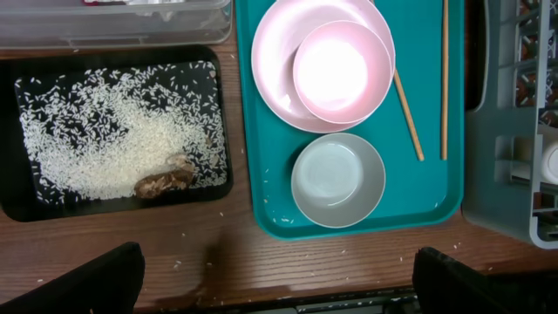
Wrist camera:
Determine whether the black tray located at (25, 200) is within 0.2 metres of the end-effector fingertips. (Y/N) N
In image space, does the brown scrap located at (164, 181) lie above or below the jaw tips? above
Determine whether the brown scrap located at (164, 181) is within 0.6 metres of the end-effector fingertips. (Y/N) Y
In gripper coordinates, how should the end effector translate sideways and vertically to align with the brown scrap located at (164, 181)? left: 0.149 metres, down: 0.116 metres
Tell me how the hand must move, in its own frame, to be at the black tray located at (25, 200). left: 0.327 metres, down: 0.136 metres, forward: 0.228 metres
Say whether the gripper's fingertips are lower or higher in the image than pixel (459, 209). lower
